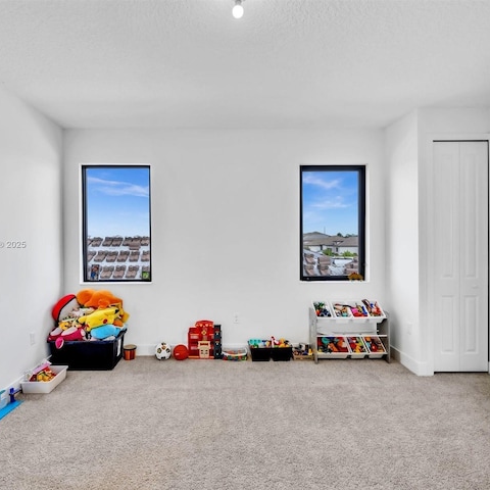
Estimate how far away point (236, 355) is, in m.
3.81
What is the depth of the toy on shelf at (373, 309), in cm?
381.5
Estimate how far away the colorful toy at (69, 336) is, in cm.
352.1
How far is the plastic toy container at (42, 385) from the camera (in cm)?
297.8
